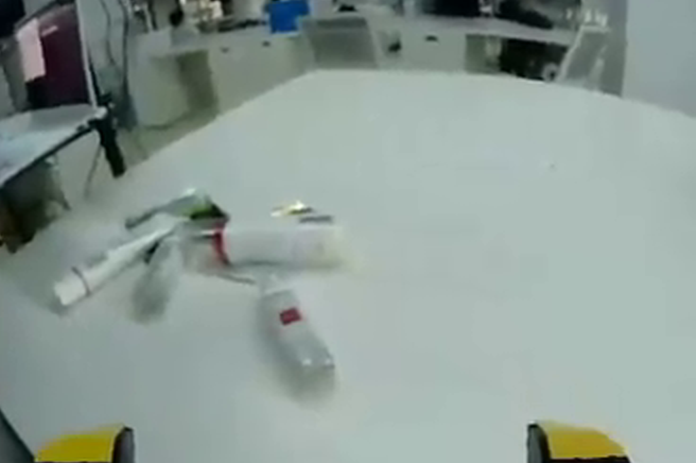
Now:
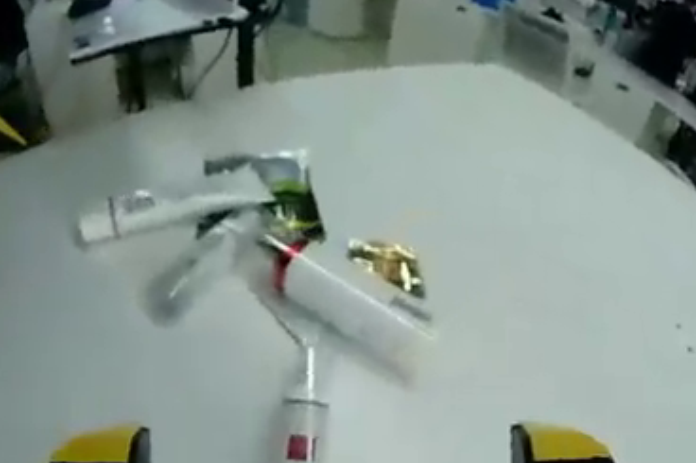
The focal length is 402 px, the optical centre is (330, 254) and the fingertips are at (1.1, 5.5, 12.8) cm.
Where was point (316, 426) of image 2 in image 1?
[292, 301]
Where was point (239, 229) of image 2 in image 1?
[177, 239]
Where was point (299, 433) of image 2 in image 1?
[284, 309]
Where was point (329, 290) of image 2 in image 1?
[258, 238]
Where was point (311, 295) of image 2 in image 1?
[247, 250]
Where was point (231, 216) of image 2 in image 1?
[167, 237]
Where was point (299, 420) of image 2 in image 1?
[280, 303]
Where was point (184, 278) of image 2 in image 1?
[154, 282]
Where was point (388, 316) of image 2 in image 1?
[304, 230]
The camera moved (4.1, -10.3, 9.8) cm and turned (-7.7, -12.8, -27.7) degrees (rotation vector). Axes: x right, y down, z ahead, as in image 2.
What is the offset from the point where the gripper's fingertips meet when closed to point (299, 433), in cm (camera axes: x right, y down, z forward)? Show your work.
Same point in image 1: (284, 309)
Lens distortion: too large to triangulate
Estimated depth ≈ 20.7 cm
Right of the camera ≈ -1.7 cm
Down from the camera ≈ 10.0 cm
Offset = (right, down, depth) - fingertips = (-1.7, 10.0, 20.7) - (1.1, 5.5, 12.8) = (-2.8, 4.5, 7.9) cm
Between the fingers? no
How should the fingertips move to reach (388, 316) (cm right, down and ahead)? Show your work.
Same point in image 1: (304, 230)
Lens distortion: small
Without the rotation = (304, 230) rotated by (7.7, 12.8, 27.7) degrees = (419, 188)
Shift in y = 188 - 316 = -128 px
Pixels from centre = 188 - 254 = -66 px
Depth = (focal length × move down - pixels from centre × move ahead) / shift = (402 × (-10.3) - (-66) × 9.8) / (-128) = (-4140.6 - (-646.8)) / (-128) = -3493.8 / (-128) = 27.3 cm
Right of the camera = (x - centre x) × depth / focal length = (388 - 330) × 27.3 / 402 = 3.9 cm
Down from the camera = (y - centre y) × depth / focal length = (316 - 254) × 27.3 / 402 = 4.2 cm
Offset = (right, down, depth) - fingertips = (3.9, 4.2, 27.3) - (1.1, 5.5, 12.8) = (2.8, -1.3, 14.5) cm
Between the fingers? no
